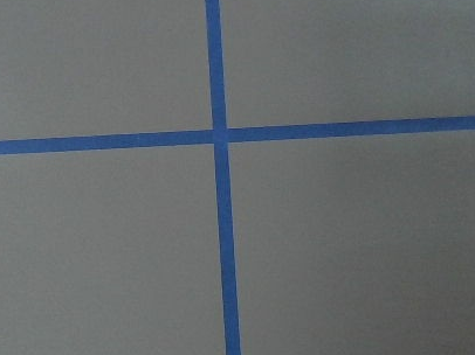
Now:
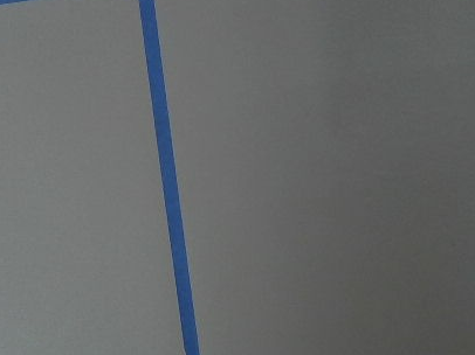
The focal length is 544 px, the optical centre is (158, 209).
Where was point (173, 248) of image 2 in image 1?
out of view
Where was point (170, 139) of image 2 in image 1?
[235, 287]
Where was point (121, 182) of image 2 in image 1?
[184, 326]
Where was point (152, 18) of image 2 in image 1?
[226, 173]
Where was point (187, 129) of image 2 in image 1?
[253, 279]
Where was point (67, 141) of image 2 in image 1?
[135, 281]
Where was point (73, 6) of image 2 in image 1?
[153, 157]
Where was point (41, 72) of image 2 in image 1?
[118, 214]
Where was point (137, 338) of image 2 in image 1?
out of view
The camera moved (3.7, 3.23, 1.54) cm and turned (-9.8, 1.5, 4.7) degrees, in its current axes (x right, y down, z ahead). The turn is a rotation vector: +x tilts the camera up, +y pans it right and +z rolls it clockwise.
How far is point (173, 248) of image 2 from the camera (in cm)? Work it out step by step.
Match in image 1: out of view, so can't triangulate
Depth by eye: about 37.3 cm
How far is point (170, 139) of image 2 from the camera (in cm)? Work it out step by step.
Match in image 1: (235, 287)
Lens distortion: small
With the camera's turn undone = (235, 287) rotated by (9.8, -1.5, -4.7) degrees = (222, 188)
Shift in x = 222 - 170 = 52 px
Pixels from centre = 222 - 158 = 64 px
Depth = (focal length * move right - pixels from centre * move ahead) / shift = (544 * 3.7 - 64 * 1.54) / 52 = (2012.8 - 98.56) / 52 = 1914.24 / 52 = 36.8 cm
